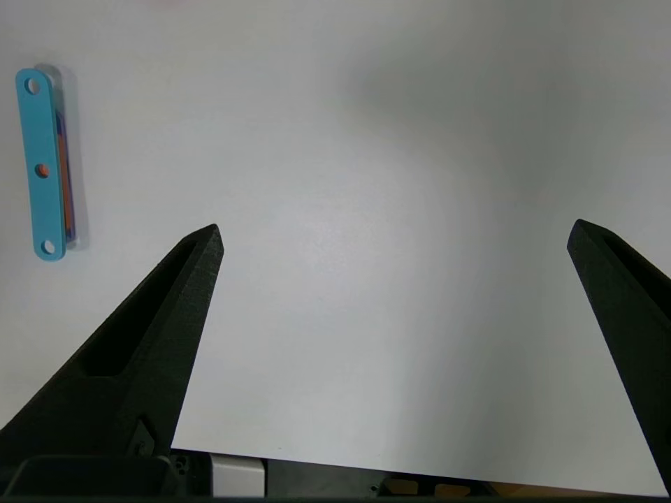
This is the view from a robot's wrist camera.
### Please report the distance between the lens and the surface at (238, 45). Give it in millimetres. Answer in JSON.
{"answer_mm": 271}

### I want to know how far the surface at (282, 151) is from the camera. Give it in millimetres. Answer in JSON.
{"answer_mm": 285}

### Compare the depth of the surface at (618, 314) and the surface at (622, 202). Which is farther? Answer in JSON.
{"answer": "surface at (622, 202)"}

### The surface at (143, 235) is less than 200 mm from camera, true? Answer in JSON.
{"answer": false}

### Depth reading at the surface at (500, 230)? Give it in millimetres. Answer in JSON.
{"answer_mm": 283}

